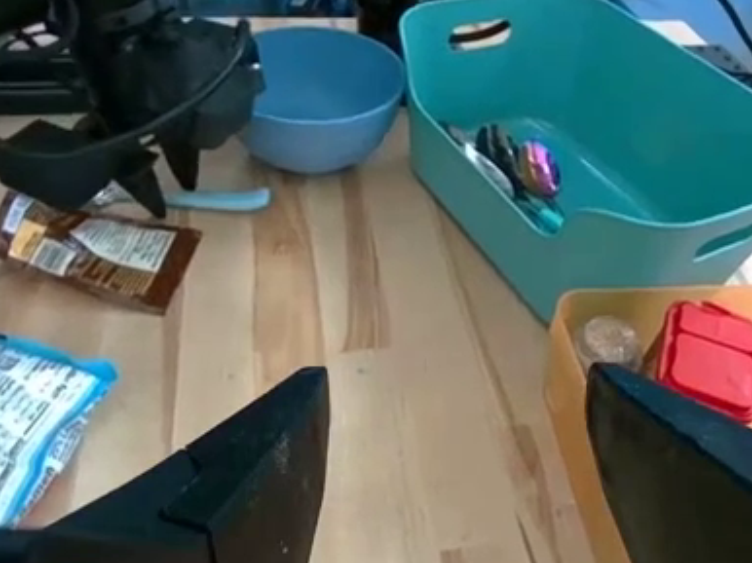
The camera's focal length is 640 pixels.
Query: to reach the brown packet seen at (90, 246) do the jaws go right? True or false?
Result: false
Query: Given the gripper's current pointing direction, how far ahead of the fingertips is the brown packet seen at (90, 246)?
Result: Roughly 0.299m.
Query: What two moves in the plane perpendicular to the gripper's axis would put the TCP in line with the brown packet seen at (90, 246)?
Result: Left: 0.220m / down: 0.062m.
